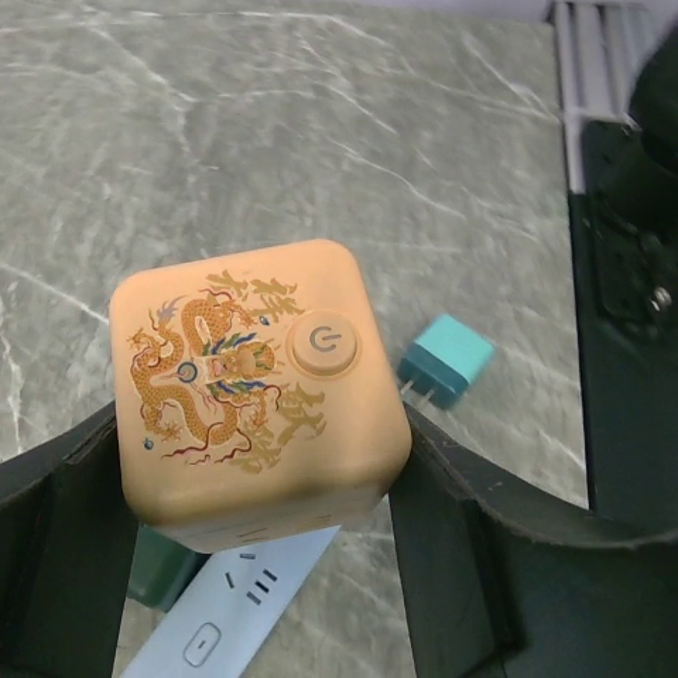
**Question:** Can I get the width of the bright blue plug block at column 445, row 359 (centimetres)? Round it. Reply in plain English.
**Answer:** My estimate is 4 cm.

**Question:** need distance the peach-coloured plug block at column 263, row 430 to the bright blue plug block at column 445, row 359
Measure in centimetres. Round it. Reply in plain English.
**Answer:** Best guess: 24 cm.

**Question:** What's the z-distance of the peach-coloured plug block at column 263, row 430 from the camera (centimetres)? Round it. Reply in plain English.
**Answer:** 10 cm from the camera.

